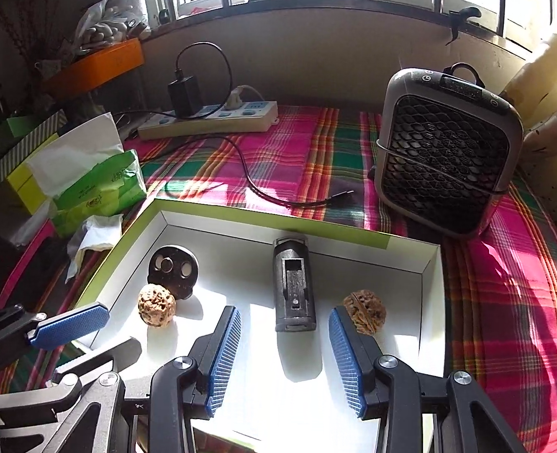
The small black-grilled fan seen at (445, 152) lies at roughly sixteen centimetres from the camera.
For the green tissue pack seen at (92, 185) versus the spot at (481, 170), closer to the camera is the spot at (481, 170).
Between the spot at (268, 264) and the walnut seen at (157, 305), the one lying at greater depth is the spot at (268, 264).
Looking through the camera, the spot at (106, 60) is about thirty-six centimetres away.
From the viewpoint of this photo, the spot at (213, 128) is thirty-eight centimetres away.
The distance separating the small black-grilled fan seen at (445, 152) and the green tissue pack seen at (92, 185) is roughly thirty-six centimetres.
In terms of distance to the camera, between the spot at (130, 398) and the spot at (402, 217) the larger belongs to the spot at (402, 217).
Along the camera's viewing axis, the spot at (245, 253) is twenty-one centimetres out.
